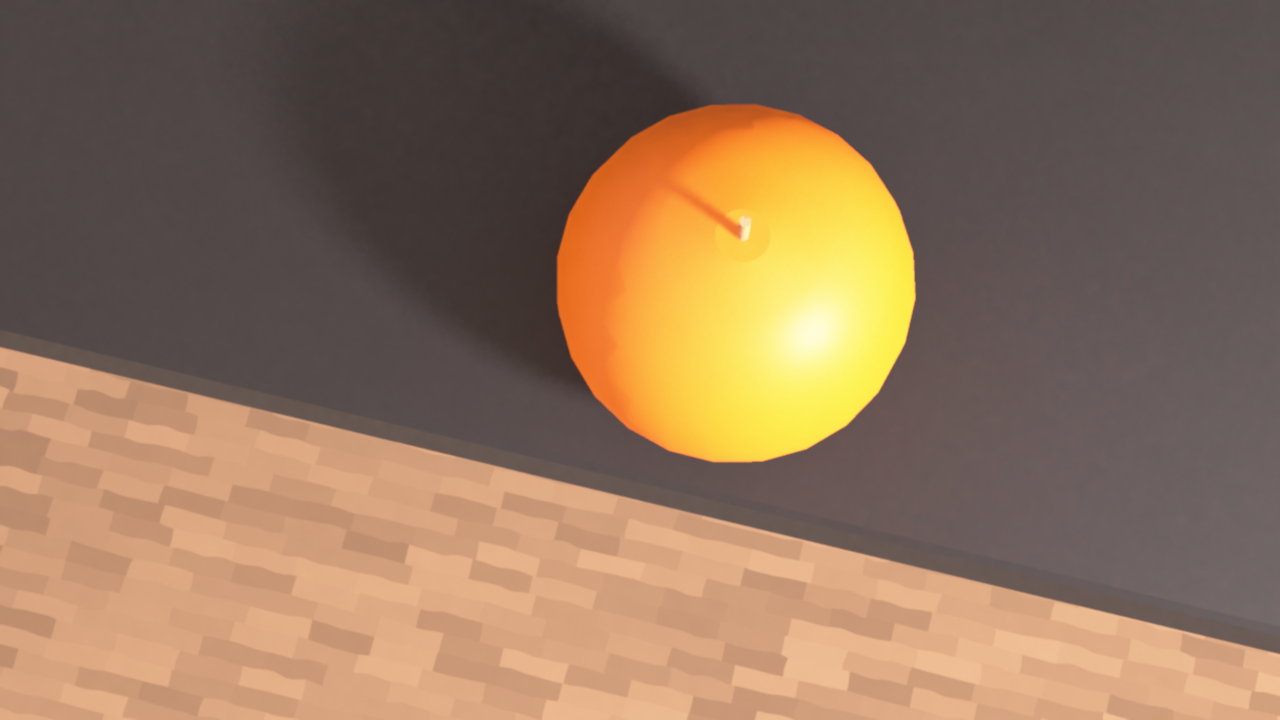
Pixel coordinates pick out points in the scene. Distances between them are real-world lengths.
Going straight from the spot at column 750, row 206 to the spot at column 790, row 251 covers 1.3 cm.
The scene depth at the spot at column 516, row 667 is 145.1 cm.
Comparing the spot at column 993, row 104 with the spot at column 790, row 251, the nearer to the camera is the spot at column 790, row 251.
